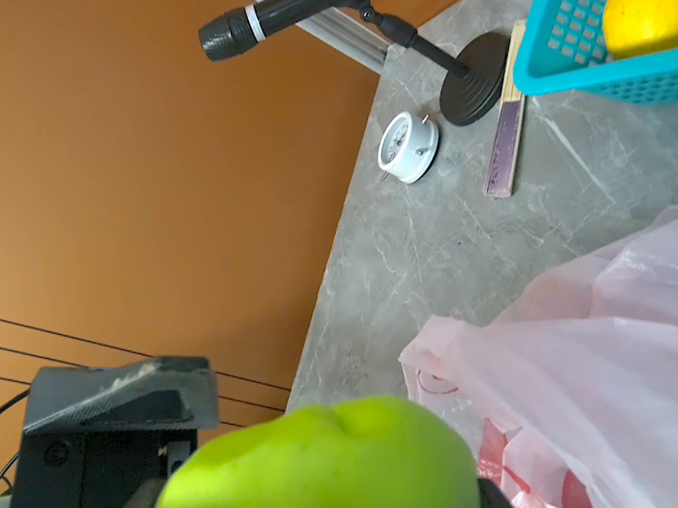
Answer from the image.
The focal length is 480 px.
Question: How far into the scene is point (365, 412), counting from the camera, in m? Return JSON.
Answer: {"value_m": 0.089}

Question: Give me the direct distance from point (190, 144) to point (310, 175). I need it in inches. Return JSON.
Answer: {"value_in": 8.7}

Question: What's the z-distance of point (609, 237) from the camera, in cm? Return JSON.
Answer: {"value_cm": 40.0}

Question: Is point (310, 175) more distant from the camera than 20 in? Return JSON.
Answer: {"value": true}

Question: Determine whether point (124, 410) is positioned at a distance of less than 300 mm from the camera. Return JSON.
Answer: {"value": true}

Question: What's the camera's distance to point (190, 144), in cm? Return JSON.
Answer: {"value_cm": 77.8}

